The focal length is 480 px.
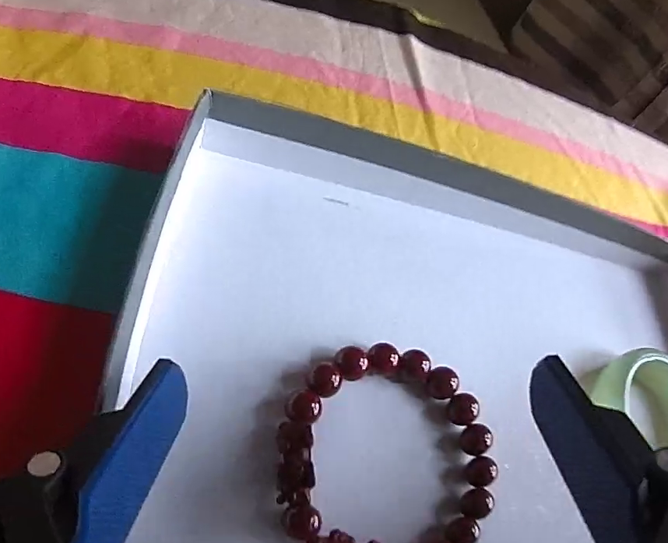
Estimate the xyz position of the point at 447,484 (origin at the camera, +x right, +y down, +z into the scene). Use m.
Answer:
(0.037, 0.073, 0.149)

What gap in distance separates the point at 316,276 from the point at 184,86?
11.9 cm

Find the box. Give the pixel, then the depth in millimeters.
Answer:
(282, 224), 185 millimeters

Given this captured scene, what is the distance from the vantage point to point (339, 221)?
19.6 cm

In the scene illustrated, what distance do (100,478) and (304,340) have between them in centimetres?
9.7

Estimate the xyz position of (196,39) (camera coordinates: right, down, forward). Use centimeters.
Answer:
(-7.8, -12.7, 23.6)

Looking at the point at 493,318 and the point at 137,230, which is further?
the point at 493,318

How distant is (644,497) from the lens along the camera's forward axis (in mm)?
63

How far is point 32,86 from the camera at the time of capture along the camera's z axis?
183 millimetres

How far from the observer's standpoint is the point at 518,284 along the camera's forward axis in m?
0.211

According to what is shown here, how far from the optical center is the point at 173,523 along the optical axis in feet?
0.386

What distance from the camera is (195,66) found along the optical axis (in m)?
0.225

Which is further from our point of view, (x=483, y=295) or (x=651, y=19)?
(x=651, y=19)

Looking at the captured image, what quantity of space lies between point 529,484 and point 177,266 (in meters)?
0.151

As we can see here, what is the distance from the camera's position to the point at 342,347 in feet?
0.510

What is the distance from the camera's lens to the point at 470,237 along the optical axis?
8.52 inches

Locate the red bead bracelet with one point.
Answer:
(385, 463)

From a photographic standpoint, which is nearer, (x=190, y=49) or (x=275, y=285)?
(x=275, y=285)

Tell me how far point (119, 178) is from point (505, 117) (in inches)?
9.66
